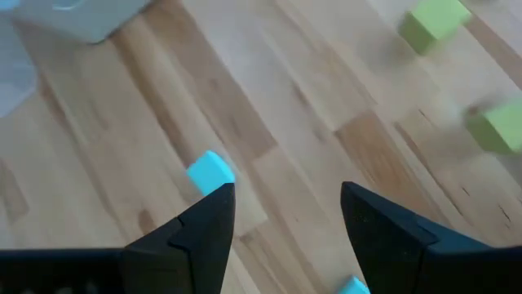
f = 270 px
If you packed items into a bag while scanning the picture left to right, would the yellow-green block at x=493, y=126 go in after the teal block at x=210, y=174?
yes
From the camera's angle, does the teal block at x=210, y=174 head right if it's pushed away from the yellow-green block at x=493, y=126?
no
